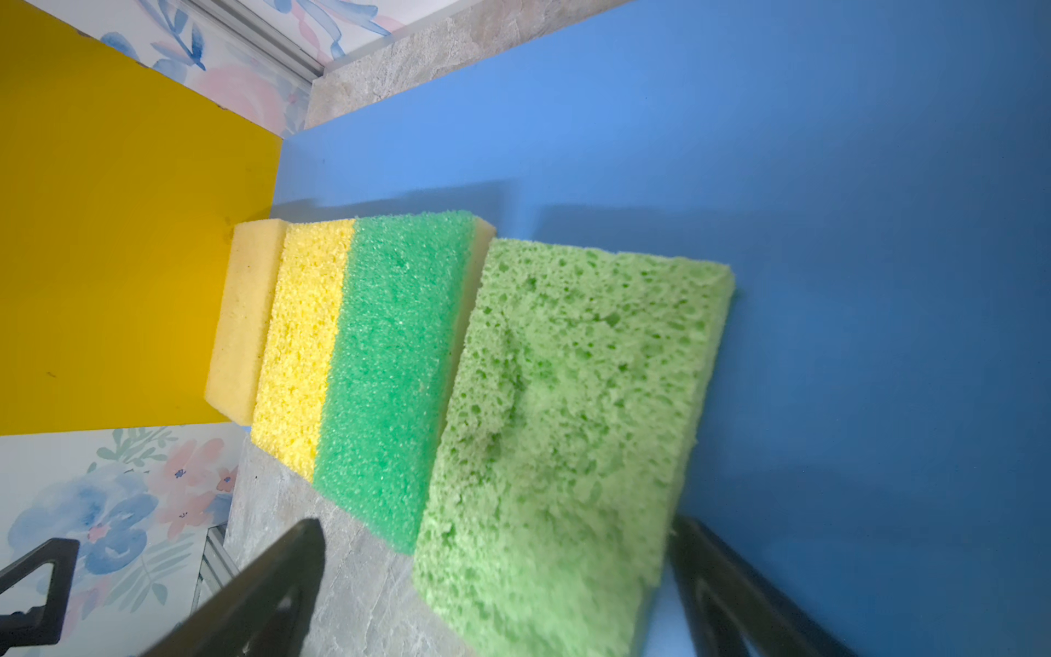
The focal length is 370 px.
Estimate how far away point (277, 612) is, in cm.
7.0
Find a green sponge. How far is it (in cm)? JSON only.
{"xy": [596, 329], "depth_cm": 9.6}
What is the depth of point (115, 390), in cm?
21.8
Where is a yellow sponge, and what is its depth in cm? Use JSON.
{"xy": [308, 293], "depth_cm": 19.4}
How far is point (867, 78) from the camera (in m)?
0.085
